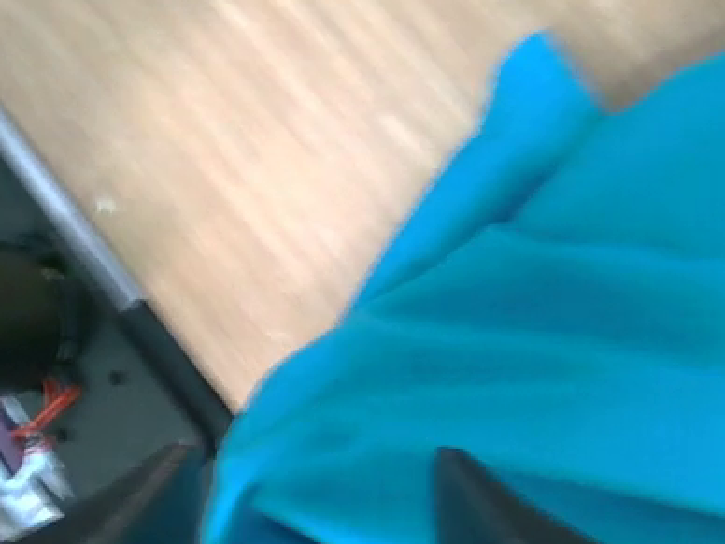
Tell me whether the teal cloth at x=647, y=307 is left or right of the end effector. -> Right.
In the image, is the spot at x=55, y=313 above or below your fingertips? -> Above.
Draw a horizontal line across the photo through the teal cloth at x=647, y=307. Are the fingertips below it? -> Yes.
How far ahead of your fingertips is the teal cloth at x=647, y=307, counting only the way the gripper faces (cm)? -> 5.8 cm.
